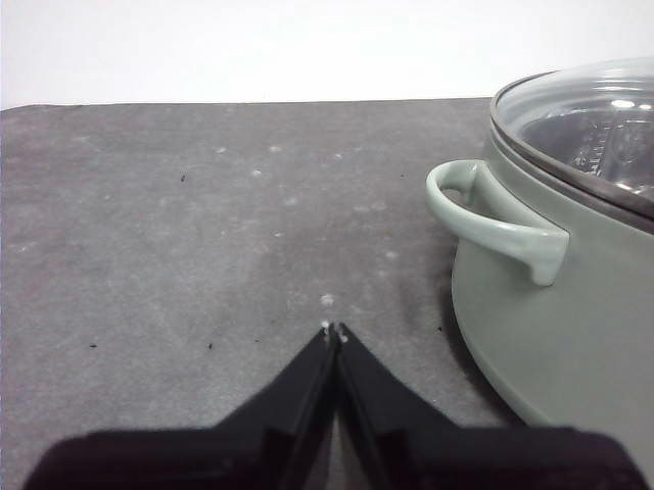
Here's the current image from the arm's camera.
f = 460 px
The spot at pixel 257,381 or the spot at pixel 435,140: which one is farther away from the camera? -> The spot at pixel 435,140
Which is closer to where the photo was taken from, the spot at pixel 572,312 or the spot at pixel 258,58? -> The spot at pixel 572,312
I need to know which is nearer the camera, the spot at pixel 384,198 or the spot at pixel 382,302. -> The spot at pixel 382,302
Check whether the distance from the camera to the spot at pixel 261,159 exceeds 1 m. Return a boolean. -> False
